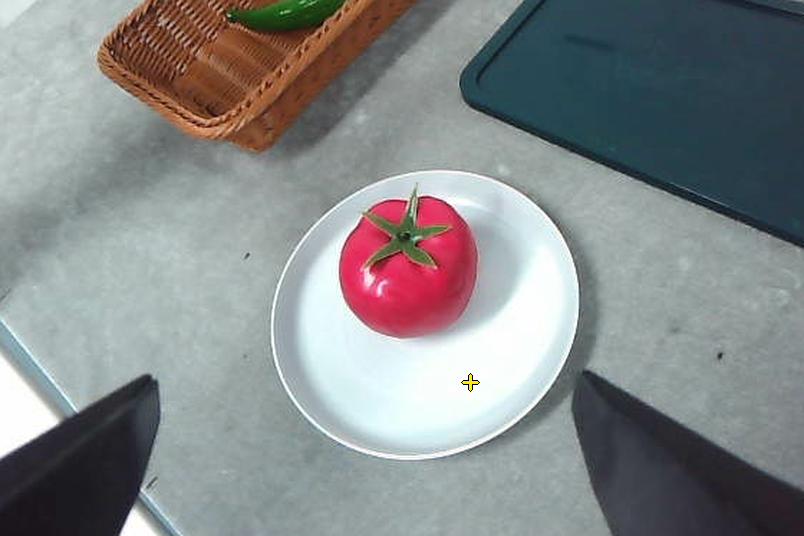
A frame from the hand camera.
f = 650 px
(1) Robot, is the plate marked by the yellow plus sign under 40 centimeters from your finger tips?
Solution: yes
